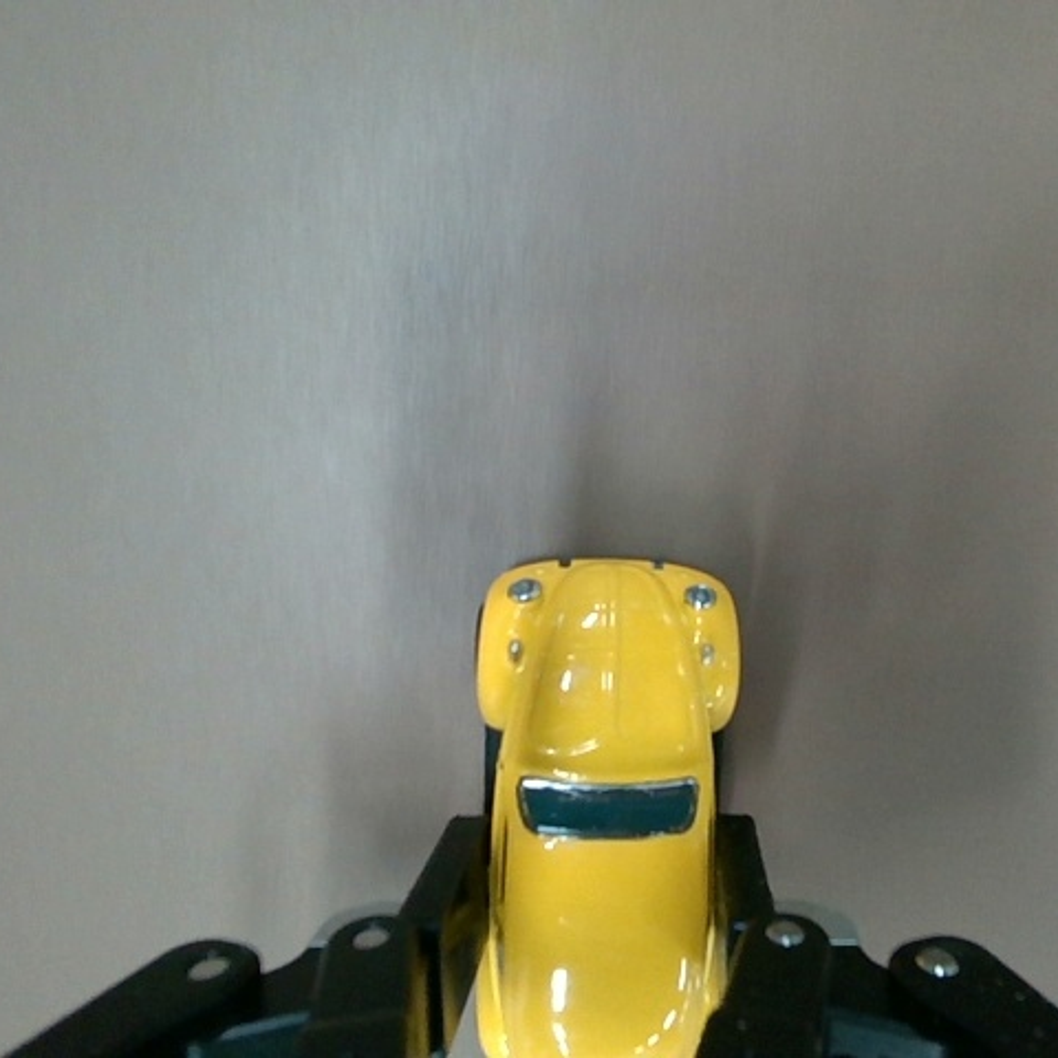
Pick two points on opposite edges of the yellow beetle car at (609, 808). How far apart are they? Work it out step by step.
Physical span ≈ 3.6 cm
Edges: (492, 808), (715, 808)
Span in pixels = 715 − 492 = 223 px
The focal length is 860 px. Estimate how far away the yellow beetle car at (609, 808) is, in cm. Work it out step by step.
Distance from the camera = focal length × physical span / span in pixels = 860 × 3.6 / 223 = 13.9 cm
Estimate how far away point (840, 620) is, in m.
0.164
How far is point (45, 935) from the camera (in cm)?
16.0
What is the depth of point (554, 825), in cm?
13.4
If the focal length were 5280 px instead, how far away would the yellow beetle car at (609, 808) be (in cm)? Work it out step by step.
Distance from the camera = focal length × physical span / span in pixels = 5280 × 3.6 / 223 = 85.2 cm
